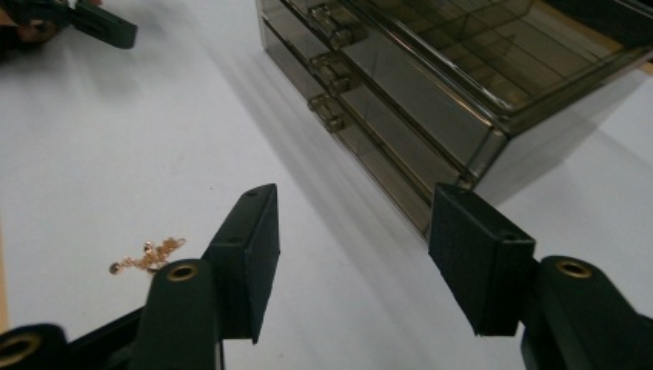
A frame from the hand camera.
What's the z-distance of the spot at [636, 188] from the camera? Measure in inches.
9in.

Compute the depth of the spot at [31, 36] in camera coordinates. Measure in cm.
30cm.

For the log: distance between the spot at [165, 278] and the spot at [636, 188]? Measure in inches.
12in.

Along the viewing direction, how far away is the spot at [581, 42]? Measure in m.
0.19m.

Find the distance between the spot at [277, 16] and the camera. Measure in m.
0.25m.

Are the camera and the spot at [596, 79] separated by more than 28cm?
No.

